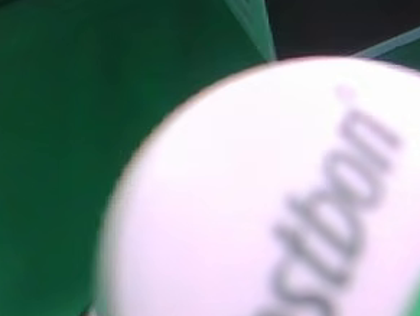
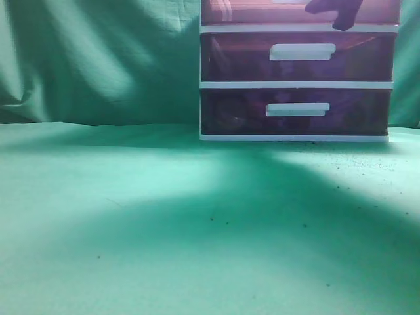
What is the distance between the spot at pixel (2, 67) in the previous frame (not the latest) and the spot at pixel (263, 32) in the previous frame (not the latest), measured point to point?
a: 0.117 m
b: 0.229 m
b
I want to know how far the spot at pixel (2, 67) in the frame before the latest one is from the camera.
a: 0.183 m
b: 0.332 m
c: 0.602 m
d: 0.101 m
c
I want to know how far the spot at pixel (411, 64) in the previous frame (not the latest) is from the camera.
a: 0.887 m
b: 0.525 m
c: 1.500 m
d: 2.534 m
b
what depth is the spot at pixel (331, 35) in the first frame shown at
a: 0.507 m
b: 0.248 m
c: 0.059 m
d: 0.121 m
a
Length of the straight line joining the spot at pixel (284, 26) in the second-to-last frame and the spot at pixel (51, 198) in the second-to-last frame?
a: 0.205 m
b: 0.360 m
a
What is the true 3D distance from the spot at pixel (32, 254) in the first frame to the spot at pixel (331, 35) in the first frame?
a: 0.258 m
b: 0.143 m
a
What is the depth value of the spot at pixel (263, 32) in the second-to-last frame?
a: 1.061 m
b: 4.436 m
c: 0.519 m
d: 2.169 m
c
